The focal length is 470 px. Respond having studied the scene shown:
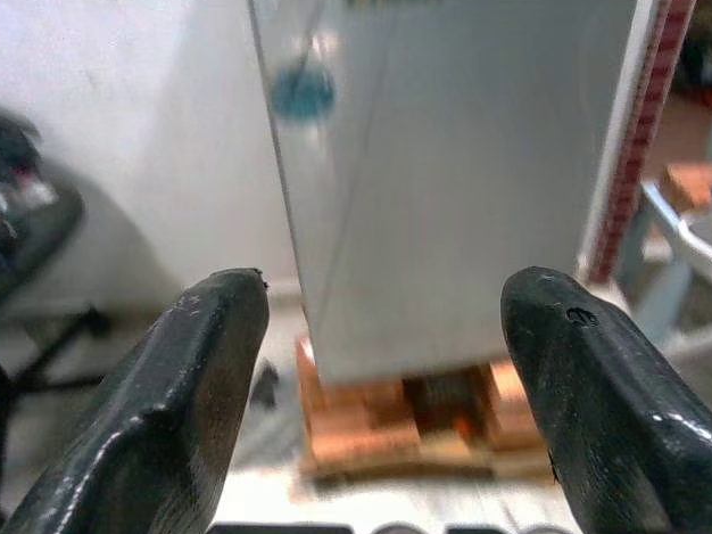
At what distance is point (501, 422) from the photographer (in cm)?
83.0

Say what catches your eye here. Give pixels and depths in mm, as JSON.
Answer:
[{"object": "fridge door", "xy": [445, 173], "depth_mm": 617}]

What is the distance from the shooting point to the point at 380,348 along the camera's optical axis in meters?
0.780

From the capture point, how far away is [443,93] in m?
0.557

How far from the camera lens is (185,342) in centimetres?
6.6

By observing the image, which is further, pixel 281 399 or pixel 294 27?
pixel 281 399

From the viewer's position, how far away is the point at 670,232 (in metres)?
1.019

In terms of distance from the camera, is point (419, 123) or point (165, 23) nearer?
point (419, 123)

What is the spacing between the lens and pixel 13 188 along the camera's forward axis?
904 mm

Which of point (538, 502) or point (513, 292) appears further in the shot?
point (538, 502)

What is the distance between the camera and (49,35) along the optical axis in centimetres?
91.4

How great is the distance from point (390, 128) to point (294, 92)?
12.4cm

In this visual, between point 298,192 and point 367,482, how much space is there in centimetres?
59.7

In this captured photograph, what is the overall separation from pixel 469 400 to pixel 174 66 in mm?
941

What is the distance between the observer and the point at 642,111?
102.0 cm

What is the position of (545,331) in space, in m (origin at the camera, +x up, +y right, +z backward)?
(-0.012, 0.034, -0.082)

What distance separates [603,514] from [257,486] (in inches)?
37.48

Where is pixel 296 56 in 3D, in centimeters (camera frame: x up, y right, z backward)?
(23.5, -6.7, -51.2)
